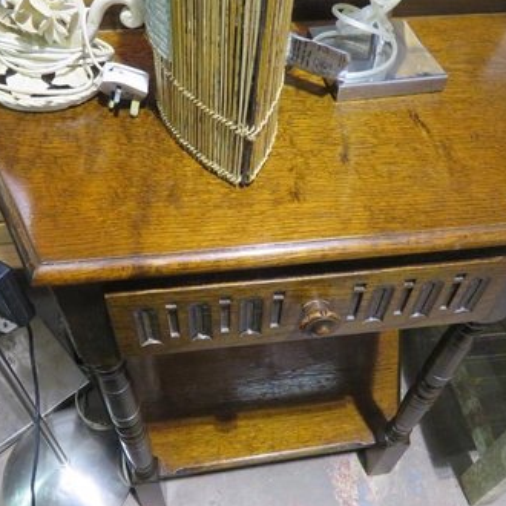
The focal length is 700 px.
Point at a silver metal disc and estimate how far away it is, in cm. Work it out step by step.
Pixel: (66, 482)
Edge pixels: (2, 486), (120, 463)
Size in pixels = √((120 - 2)² + (486 - 463)²) = 120 px
Real size ≈ 22.5 cm
Depth = focal length × real size / size in pixels = 700 × 22.5 / 120 = 131.2 cm
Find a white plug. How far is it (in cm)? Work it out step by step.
Pixel: (124, 85)
Edge pixels: (103, 68), (141, 100)
Size in pixels = √((141 - 103)² + (100 - 68)²) = 50 px
Real size ≈ 5.9 cm
Depth = focal length × real size / size in pixels = 700 × 5.9 / 50 = 82.6 cm
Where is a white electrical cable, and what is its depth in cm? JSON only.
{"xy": [45, 66], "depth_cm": 86.0}
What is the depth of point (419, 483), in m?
1.35
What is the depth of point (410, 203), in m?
0.77
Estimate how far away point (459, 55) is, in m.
0.96
